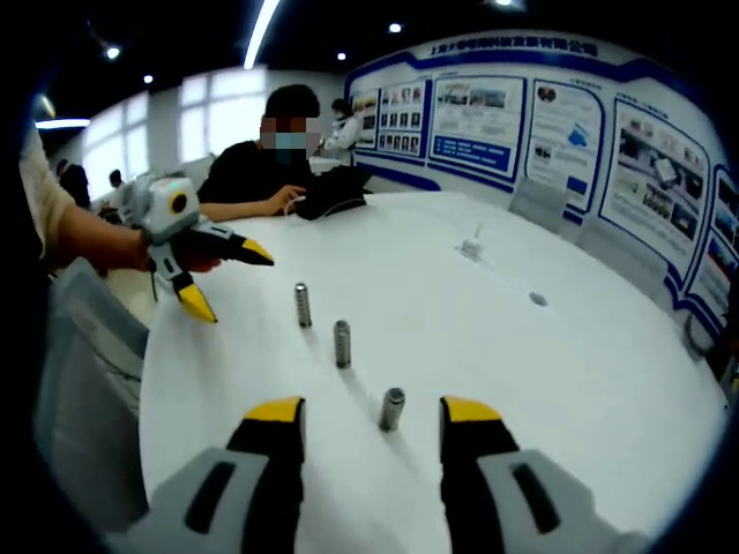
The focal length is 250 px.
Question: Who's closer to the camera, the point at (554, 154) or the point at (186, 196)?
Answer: The point at (186, 196).

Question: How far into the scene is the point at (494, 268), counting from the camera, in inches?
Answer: 17.4 in.

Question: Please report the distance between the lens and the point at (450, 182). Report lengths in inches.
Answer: 95.4 in.

